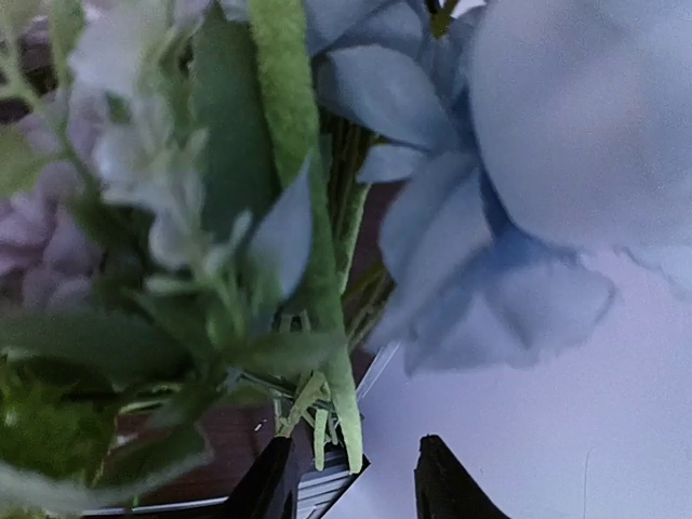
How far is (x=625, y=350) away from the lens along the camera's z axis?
0.571 feet

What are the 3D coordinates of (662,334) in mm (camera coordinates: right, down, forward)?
(181, 45, 157)

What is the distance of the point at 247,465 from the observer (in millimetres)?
237

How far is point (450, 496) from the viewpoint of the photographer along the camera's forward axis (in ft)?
0.20

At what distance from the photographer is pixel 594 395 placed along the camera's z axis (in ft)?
0.61

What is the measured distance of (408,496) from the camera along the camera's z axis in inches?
11.40

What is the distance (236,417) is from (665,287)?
26.9 cm

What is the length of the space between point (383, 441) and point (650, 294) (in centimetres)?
26.1

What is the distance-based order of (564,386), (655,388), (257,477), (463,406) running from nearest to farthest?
(257,477)
(655,388)
(564,386)
(463,406)

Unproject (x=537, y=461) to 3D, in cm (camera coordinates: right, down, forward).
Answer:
(13.0, 14.2, 20.5)

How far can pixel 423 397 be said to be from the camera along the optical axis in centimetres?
28.9

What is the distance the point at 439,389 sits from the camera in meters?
0.28

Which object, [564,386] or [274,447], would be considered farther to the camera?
[564,386]

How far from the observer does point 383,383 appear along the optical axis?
0.33m

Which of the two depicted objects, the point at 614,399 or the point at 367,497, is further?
the point at 367,497

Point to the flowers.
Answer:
[541, 130]

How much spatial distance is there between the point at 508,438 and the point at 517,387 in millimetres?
40
